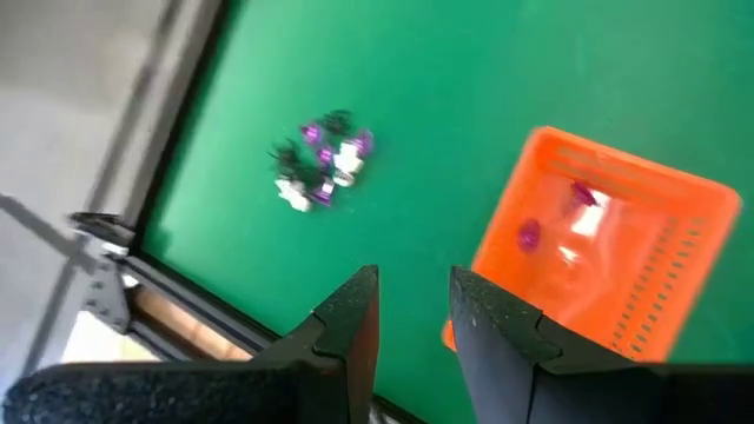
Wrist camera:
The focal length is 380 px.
(1) Please find the distance between the orange tray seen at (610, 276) and the gripper's fingertips.
Solution: 22.3 centimeters
(2) What lateral offset do the fingertips have to make up to be aligned with the small purple trinket seen at (530, 231)?
Solution: right 10.1 centimeters
(3) If the hand keeps moving straight where it points, how far until the fingertips are level with the small purple trinket seen at (530, 231)?
Solution: 16.5 centimeters
